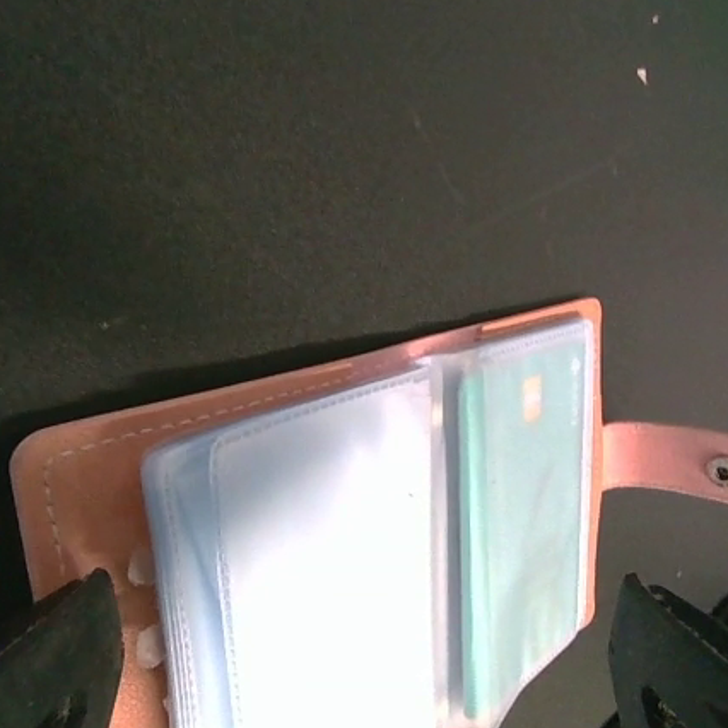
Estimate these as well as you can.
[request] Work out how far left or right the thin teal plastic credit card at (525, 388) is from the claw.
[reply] right: 3.7 centimetres
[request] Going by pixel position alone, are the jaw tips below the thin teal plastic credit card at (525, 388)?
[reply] yes
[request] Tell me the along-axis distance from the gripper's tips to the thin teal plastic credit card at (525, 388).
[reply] approx. 7.3 centimetres
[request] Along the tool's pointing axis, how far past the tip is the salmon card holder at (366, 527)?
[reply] approx. 3.0 centimetres
